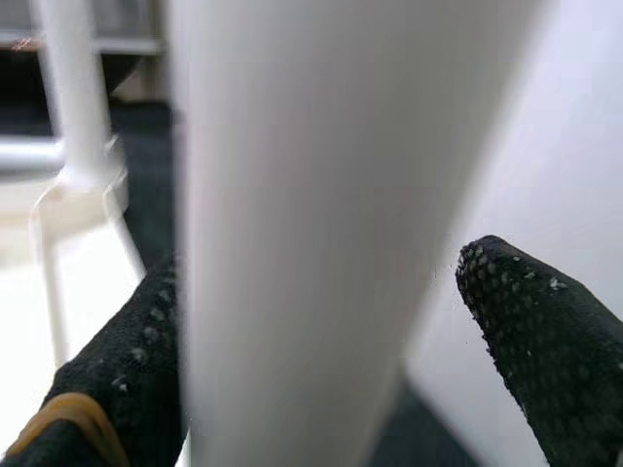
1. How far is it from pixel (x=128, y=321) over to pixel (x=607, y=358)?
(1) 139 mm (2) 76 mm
2
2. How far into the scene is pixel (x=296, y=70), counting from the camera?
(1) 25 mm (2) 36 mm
2
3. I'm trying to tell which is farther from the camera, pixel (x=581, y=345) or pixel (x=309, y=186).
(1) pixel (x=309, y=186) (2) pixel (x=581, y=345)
2
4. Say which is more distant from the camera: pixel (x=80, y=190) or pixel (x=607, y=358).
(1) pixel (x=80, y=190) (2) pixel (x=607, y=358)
1
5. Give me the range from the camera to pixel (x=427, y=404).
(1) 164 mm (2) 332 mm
2
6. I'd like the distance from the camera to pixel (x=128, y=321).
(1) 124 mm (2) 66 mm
2
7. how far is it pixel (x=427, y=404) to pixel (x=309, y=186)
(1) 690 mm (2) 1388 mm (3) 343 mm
3
